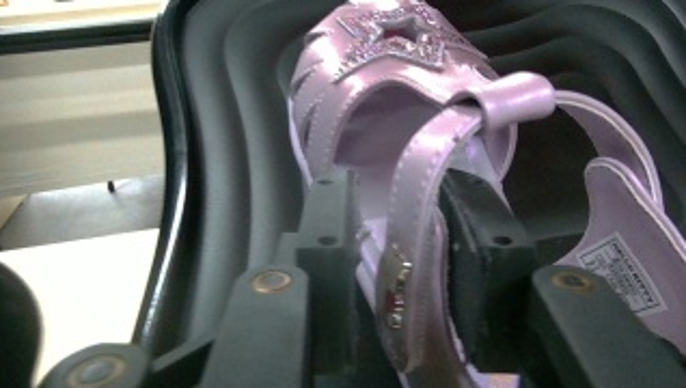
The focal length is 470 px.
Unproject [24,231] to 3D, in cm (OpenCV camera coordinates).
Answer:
(-108.9, 12.9, 161.7)

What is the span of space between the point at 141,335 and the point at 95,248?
31.7cm

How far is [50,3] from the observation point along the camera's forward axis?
131.0cm

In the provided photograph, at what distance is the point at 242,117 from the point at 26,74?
1242 millimetres

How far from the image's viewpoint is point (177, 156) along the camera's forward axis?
0.18 m

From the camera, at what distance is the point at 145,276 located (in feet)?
1.22

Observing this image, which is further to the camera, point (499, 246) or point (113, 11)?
point (113, 11)

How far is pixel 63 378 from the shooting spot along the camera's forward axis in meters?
0.06

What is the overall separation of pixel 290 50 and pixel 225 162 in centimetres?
6.7

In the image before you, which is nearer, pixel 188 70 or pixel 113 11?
pixel 188 70

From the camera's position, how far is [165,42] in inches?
8.32

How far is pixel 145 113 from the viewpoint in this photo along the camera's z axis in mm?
1265

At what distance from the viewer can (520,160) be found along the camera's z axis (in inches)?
7.25

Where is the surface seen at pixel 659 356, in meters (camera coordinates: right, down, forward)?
(0.039, 0.020, 0.057)

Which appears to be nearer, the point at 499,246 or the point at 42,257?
the point at 499,246

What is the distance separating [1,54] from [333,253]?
4.449ft

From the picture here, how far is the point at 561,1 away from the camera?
24.3 centimetres
